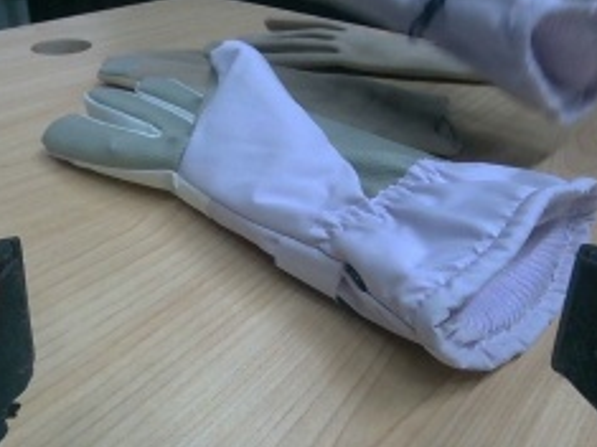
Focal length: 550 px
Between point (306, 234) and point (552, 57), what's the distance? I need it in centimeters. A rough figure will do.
16 centimeters

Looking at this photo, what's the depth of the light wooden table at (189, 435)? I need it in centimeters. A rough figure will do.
15 centimeters

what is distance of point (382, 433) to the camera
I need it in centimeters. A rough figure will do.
16 centimeters

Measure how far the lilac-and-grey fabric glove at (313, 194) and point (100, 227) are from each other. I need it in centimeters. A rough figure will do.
10 centimeters

